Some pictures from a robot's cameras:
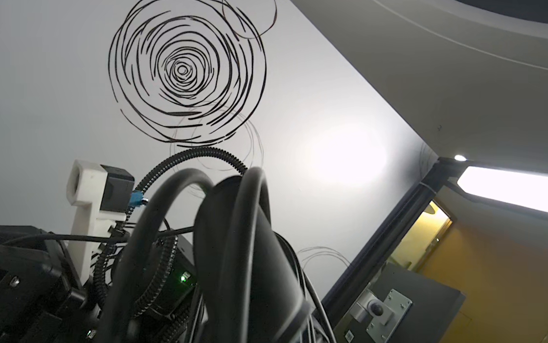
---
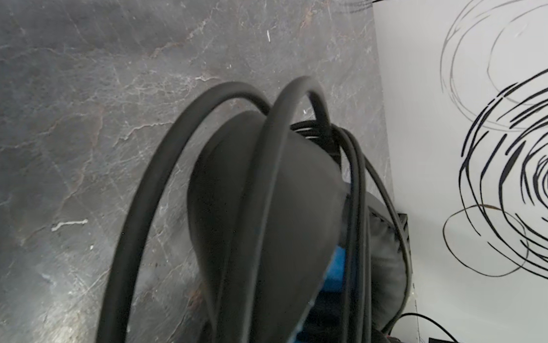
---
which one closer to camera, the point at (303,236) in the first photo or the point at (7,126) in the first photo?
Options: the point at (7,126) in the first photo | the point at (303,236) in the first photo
the point at (7,126) in the first photo
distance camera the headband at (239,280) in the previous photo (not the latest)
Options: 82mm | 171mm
82mm
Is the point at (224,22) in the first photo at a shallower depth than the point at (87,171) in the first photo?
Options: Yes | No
No
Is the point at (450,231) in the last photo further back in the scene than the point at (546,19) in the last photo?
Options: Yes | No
Yes
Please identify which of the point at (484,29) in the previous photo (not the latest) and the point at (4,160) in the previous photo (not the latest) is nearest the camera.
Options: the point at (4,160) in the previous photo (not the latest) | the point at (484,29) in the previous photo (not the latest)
the point at (4,160) in the previous photo (not the latest)
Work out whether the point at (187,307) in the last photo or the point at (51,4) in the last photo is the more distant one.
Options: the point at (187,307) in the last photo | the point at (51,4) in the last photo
the point at (187,307) in the last photo
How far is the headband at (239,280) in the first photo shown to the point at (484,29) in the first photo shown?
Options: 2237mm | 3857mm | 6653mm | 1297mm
2237mm
